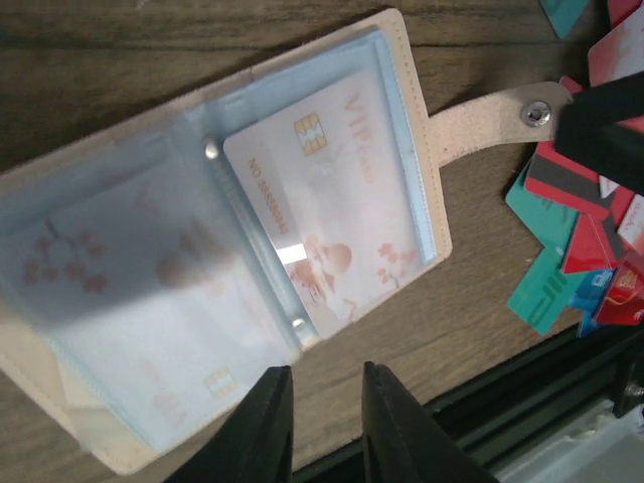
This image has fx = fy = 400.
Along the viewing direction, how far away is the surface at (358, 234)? 5.8 inches
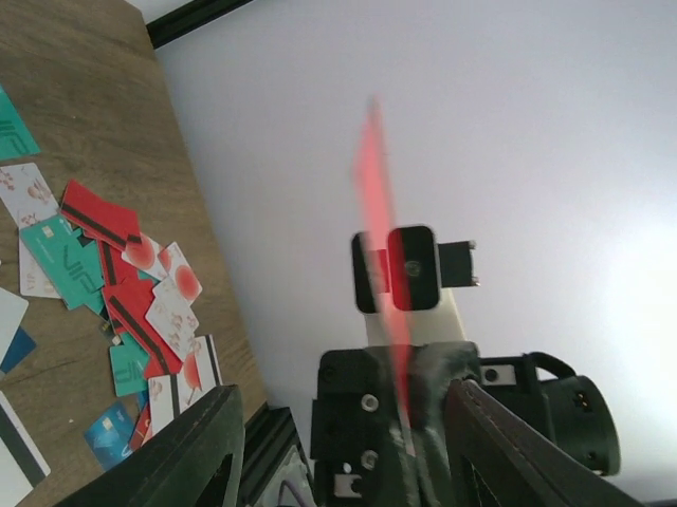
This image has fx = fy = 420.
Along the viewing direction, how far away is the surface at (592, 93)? 24.4 inches
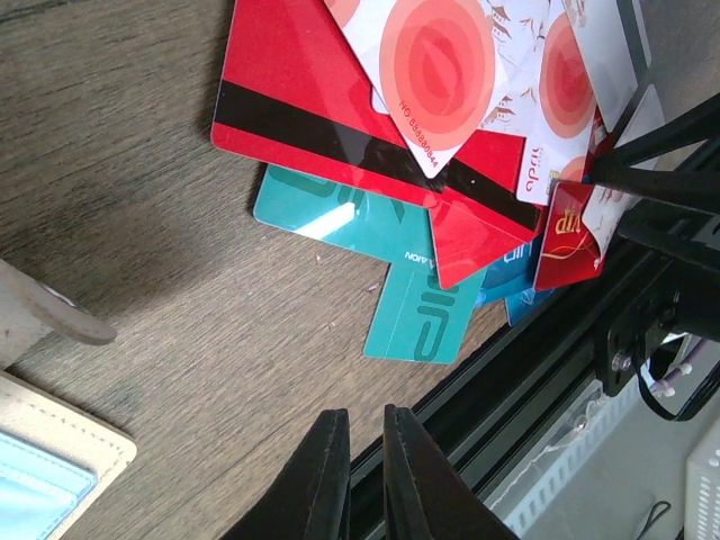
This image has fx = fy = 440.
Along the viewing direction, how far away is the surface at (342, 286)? 6.3 inches
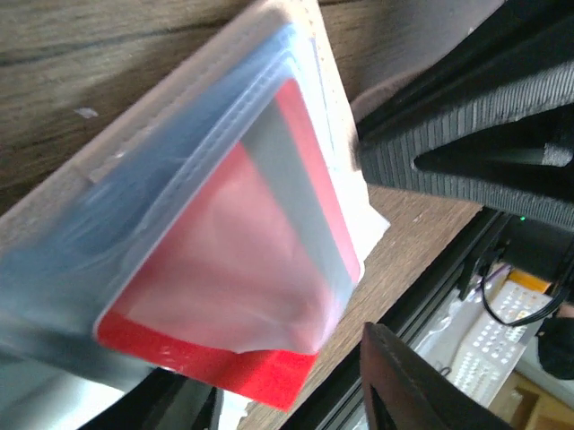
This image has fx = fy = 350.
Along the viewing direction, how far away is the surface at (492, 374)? 23.6 inches
